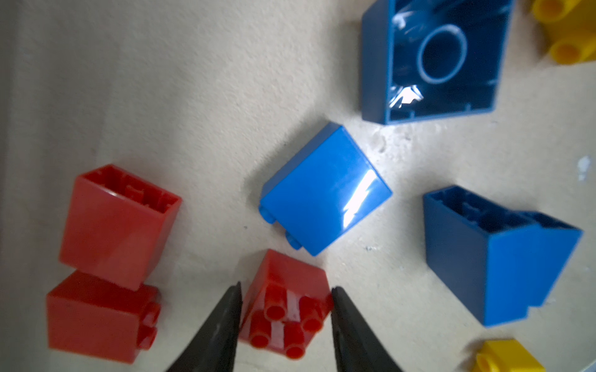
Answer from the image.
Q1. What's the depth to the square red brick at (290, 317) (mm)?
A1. 81

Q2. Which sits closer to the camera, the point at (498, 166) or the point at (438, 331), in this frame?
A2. point at (498, 166)

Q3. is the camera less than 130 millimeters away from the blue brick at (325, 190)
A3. yes

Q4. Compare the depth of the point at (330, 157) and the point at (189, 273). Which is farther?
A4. point at (189, 273)

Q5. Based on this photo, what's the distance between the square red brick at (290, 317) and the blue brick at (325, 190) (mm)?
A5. 49

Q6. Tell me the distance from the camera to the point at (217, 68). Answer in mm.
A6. 76

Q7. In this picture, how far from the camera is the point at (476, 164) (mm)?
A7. 90

